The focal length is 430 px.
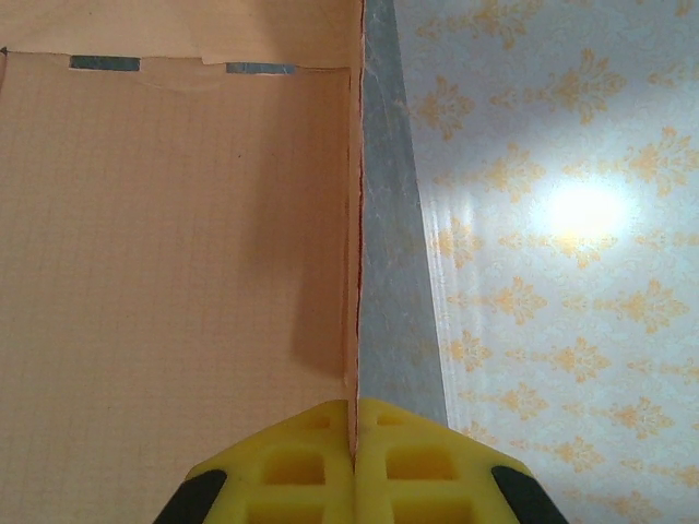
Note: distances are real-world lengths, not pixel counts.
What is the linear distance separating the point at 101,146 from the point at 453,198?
379 mm

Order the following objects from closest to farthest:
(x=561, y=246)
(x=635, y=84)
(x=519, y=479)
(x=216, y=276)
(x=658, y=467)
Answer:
(x=519, y=479), (x=216, y=276), (x=635, y=84), (x=561, y=246), (x=658, y=467)

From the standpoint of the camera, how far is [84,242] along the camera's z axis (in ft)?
0.372

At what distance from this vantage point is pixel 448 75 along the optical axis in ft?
1.323

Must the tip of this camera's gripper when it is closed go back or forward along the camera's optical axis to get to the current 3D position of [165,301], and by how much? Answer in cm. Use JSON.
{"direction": "forward", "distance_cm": 2.1}

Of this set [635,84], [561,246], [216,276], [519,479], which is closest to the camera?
[519,479]

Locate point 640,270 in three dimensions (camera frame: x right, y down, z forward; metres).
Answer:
(0.275, 0.011, 0.406)

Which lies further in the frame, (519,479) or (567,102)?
(567,102)

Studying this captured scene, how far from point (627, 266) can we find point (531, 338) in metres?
0.128

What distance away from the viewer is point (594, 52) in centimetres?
35.1

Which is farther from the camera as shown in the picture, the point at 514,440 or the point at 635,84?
the point at 514,440

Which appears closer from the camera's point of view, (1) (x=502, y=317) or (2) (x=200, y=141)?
(2) (x=200, y=141)

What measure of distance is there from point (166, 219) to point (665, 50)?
0.397 m

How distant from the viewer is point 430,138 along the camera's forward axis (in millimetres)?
434

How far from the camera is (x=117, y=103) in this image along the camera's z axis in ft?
0.386

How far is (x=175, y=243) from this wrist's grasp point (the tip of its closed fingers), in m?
0.067

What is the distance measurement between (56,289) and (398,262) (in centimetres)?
31.9

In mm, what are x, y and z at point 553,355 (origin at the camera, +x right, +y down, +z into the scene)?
(226, 110, 481)

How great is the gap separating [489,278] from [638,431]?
0.243 m

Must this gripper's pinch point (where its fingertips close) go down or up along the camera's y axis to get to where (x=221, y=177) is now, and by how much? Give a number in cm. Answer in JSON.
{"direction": "up", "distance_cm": 5.8}

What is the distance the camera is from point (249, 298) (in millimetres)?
113

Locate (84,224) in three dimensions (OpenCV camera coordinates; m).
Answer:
(-0.073, -0.009, 0.114)

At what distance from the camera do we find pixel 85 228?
0.374ft

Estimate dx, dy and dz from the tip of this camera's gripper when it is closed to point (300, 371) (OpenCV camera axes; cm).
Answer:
(-1.4, -0.6, 1.6)

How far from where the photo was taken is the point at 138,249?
0.378 feet

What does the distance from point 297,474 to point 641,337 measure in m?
0.473

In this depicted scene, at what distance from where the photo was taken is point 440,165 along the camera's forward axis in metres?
0.441
